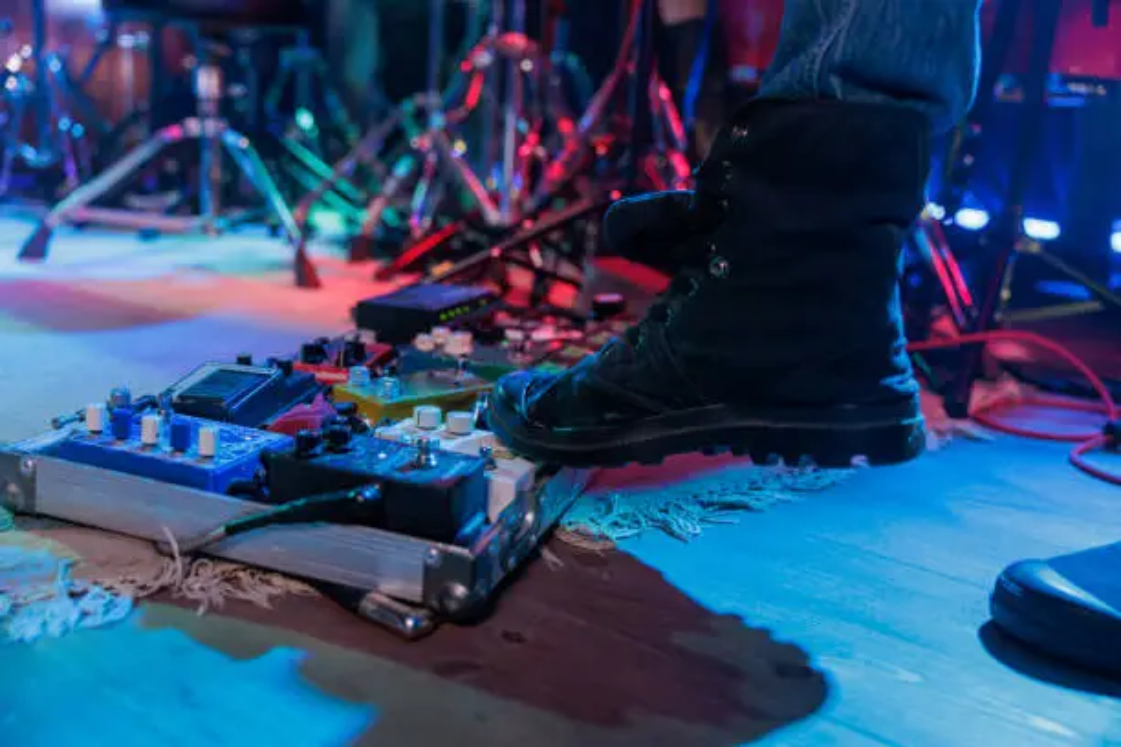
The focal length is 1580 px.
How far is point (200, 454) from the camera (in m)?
0.960
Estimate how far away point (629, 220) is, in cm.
94.3
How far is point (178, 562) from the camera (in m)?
0.925
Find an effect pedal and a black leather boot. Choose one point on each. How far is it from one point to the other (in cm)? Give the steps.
Effect pedal: at (169, 447), depth ≈ 97.3 cm
Black leather boot: at (761, 306), depth ≈ 92.9 cm
Offset in the image plane ≈ 36.8 cm
Depth offset = 97.3 - 92.9 = 4.4 cm
Distance = √(offset in the image plane² + depth offset²) = √(36.8² + 4.4²) = 37.1 cm
